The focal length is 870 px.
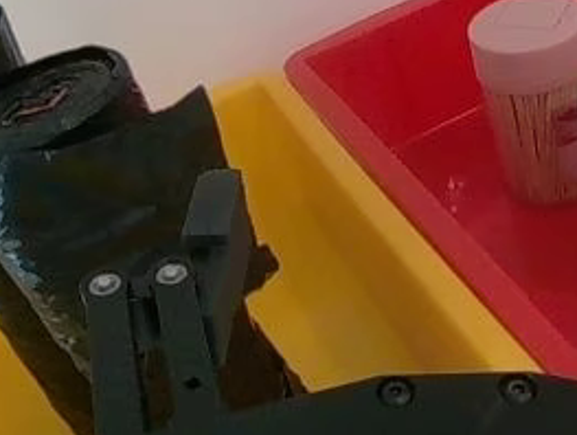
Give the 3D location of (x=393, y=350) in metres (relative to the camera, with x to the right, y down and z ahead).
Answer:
(0.043, 0.054, 0.357)

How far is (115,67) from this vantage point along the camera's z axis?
245mm

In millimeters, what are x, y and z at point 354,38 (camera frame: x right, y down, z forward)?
(34, -91, 436)

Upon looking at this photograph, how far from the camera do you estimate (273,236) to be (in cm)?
43.8

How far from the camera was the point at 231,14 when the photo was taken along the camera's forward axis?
462 mm

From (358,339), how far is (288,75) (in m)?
0.134

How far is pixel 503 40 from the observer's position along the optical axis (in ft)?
1.173

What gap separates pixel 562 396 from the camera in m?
0.119

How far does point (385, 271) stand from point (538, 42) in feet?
0.381

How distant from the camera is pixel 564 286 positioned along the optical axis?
0.356 m

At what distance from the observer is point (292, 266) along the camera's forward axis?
0.419 m

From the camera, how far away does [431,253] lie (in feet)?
0.960

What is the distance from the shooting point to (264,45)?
476mm

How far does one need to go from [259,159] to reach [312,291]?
7.2 cm

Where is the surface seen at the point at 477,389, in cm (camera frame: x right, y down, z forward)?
(2.7, 2.4, 12.2)
